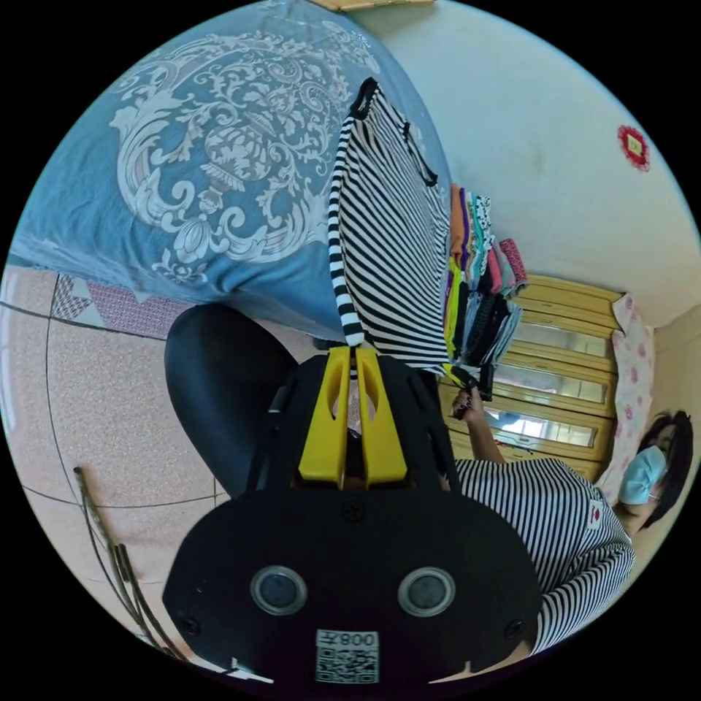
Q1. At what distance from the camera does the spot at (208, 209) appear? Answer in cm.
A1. 18.0

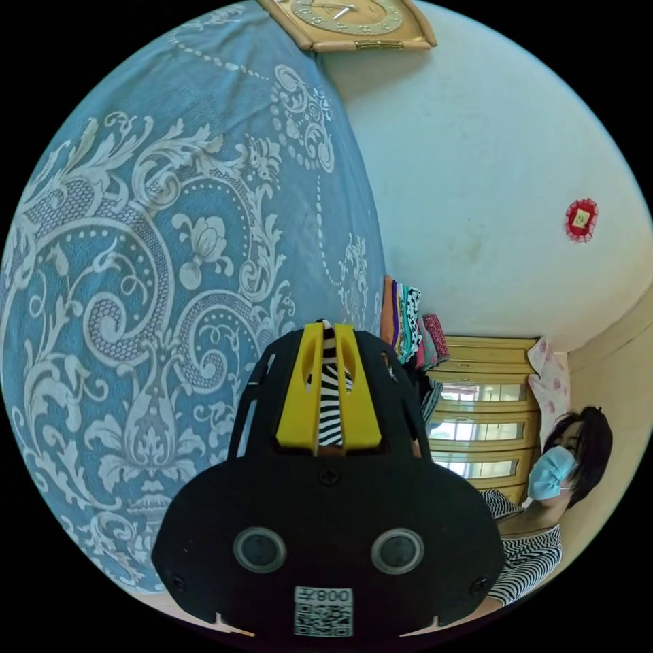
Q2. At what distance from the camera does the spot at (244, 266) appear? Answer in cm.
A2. 25.4

